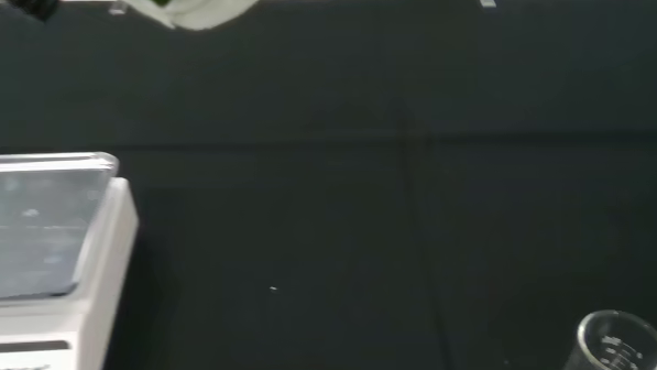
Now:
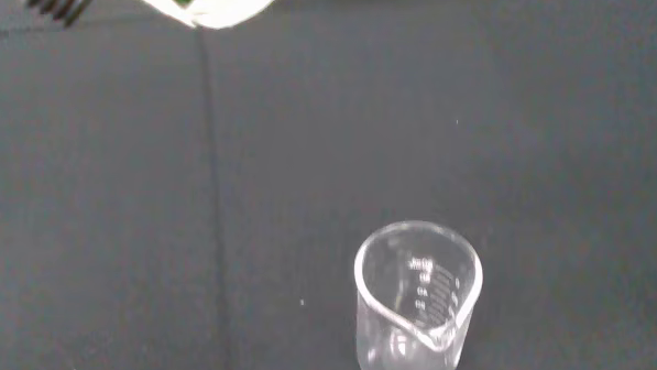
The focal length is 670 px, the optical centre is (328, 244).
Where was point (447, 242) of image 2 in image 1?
[639, 328]
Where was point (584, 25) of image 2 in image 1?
out of view
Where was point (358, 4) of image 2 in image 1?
[519, 141]
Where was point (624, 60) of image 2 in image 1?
out of view
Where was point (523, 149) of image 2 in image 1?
out of view
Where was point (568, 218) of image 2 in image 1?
out of view
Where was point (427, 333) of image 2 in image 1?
out of view
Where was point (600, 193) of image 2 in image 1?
out of view
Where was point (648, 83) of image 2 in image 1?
out of view
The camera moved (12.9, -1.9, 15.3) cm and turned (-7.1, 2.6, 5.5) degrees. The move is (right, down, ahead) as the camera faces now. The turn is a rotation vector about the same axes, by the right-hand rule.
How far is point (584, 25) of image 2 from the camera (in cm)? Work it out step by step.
Match in image 1: out of view, so can't triangulate
Estimated depth: about 51.9 cm
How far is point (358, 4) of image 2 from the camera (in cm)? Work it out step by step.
Match in image 1: (519, 141)
Lens distortion: small
Without the rotation = (519, 141) rotated by (7.1, -2.6, -5.5) degrees = (477, 39)
Shift in x = 477 - 358 = 119 px
Pixels from centre = 477 - 328 = 149 px
Depth = (focal length * move right - pixels from centre * move ahead) / shift = (670 * 12.9 - 149 * 15.3) / 119 = (8643 - 2279.7) / 119 = 6363.3 / 119 = 53.5 cm
